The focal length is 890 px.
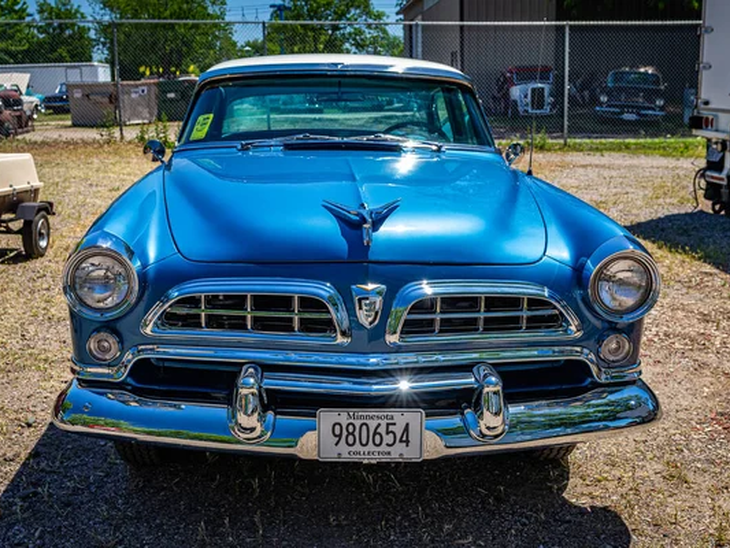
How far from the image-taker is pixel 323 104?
14.5 ft

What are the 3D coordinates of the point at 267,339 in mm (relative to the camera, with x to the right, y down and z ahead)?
(-316, 212, 2892)

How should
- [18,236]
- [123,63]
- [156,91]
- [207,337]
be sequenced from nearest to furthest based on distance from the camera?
[207,337]
[18,236]
[156,91]
[123,63]

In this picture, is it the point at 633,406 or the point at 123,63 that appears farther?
the point at 123,63

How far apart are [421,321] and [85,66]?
38.8 m

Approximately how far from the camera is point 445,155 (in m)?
4.17

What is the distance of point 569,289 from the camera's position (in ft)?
9.95

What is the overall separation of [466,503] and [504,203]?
1159mm

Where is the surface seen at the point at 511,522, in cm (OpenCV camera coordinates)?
(54, 91, 324)

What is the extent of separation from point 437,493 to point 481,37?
2499 cm

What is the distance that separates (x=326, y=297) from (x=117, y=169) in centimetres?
1089

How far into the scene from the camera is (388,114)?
444cm

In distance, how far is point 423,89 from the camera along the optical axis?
4565mm

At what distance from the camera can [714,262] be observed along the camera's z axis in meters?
7.34

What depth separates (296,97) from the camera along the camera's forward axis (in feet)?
14.5

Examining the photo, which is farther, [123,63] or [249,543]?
[123,63]

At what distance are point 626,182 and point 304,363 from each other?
10.1 m

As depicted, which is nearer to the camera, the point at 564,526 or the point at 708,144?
the point at 564,526

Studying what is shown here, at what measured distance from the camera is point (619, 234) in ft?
10.5

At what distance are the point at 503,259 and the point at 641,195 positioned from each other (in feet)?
28.2

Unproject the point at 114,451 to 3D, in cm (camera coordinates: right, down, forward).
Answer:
(-108, 77, 385)

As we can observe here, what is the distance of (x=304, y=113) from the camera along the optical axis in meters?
4.39

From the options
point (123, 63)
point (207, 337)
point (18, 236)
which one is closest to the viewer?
point (207, 337)
